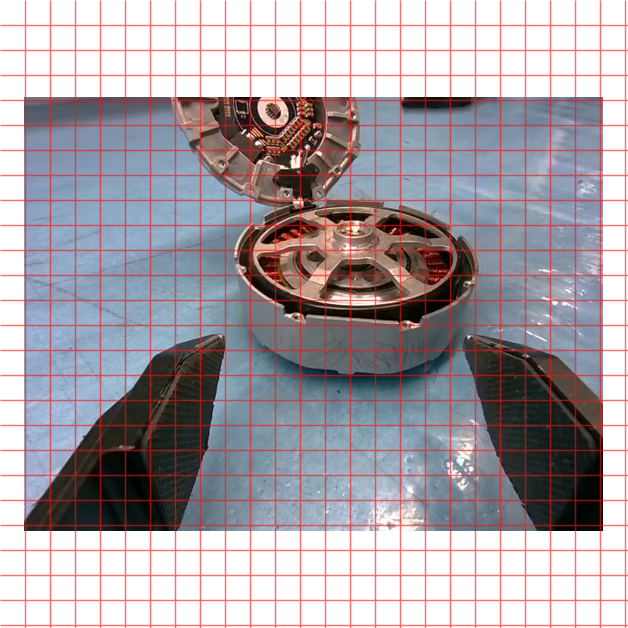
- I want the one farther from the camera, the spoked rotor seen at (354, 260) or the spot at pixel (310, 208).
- the spot at pixel (310, 208)
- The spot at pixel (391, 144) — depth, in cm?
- ~36.0 centimeters
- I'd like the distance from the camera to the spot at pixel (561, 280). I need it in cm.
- ~18.7 centimeters
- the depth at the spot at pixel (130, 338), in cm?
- ~14.5 centimeters
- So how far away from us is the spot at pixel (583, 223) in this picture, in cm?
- ~23.9 centimeters
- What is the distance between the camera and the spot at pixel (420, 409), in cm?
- ~12.3 centimeters
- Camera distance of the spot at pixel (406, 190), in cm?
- ~27.3 centimeters
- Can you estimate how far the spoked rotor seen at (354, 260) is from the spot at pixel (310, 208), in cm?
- ~5.2 centimeters
